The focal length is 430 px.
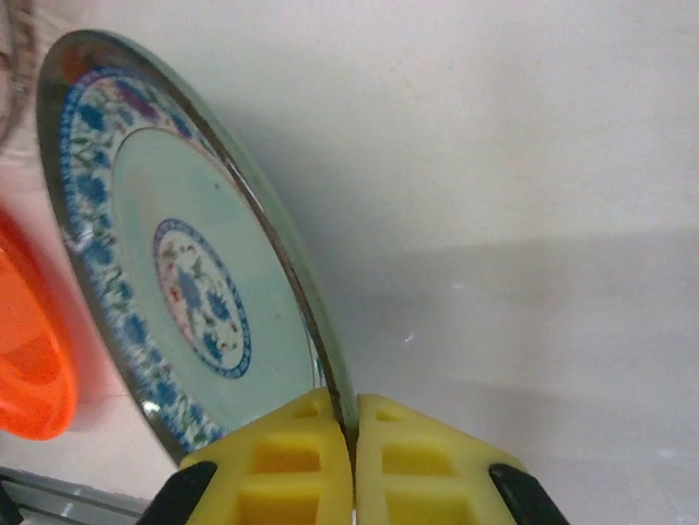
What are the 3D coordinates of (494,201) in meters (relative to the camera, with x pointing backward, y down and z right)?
(-0.105, -0.015, 0.036)

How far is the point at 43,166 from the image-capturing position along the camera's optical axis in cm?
13.8

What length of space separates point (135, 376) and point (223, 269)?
0.078 meters

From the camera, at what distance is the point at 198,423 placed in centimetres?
16.0

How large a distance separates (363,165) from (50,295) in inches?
6.73

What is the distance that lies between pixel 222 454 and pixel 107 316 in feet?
0.395

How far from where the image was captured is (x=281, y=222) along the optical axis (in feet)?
0.227

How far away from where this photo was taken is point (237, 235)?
11.3cm

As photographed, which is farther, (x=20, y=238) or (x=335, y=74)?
(x=20, y=238)

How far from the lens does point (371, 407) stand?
0.083 metres

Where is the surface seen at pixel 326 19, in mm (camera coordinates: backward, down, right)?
(-104, -60, -5)

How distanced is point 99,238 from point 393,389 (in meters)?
0.114

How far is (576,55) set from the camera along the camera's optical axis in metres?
0.087

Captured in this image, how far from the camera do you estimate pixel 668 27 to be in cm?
8.0

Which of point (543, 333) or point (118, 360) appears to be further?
point (118, 360)

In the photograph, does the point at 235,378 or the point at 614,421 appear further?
the point at 235,378

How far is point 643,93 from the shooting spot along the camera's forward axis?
86mm
